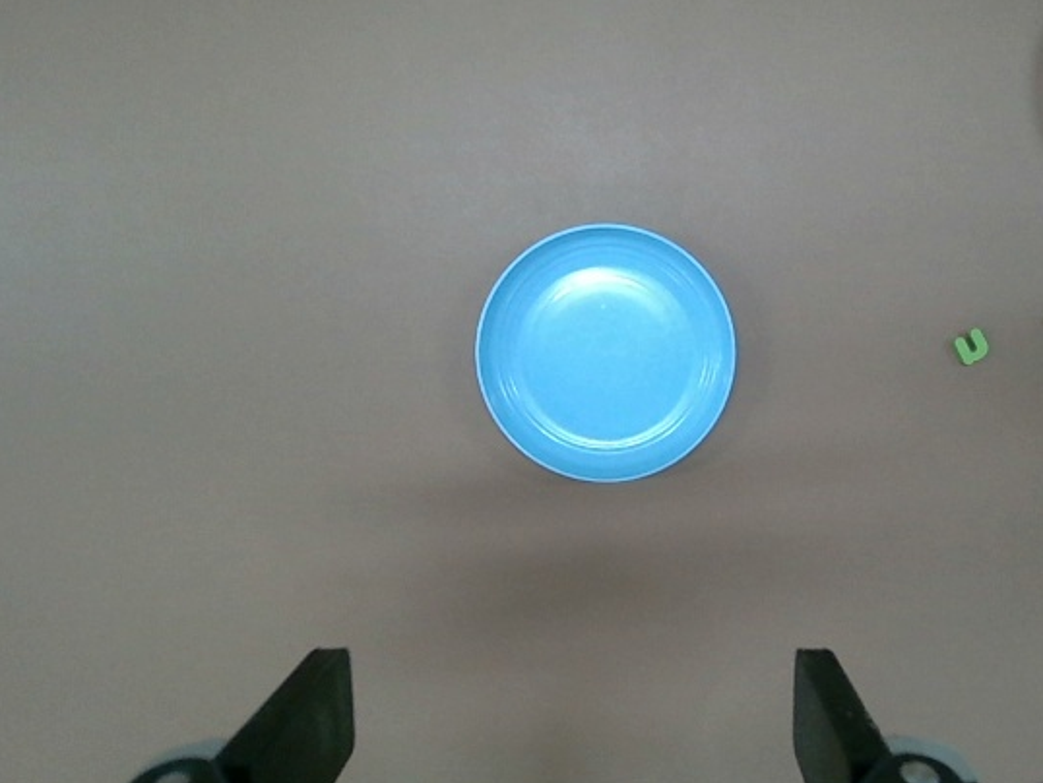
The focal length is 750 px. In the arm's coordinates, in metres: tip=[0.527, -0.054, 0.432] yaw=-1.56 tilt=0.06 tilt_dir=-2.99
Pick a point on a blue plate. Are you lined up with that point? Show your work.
Blue plate: at (605, 347)
Where the gripper would land: (604, 378)
Error right in the picture ≈ 0.001 m
Error up in the picture ≈ 0.024 m
Picture right, in the arm's axes = (cos(yaw), sin(yaw)) = (cos(-1.56), sin(-1.56)) = (0.011, -1.000)
Picture up, in the arm's axes = (-sin(yaw), cos(yaw)) = (1.000, 0.011)
Move = error right × picture right + error up × picture up = 0.001 × (0.011, -1.000) + 0.024 × (1.000, 0.011) = (0.024, -0.001) m
New position = tip + move = (0.527, -0.054) + (0.024, -0.001) = (0.551, -0.055) m
Distance to move = √(0.024² + (-0.001)²) = 0.024 m
Lined up (within 0.02 m)? 0.024 ≥ 0.02, so no
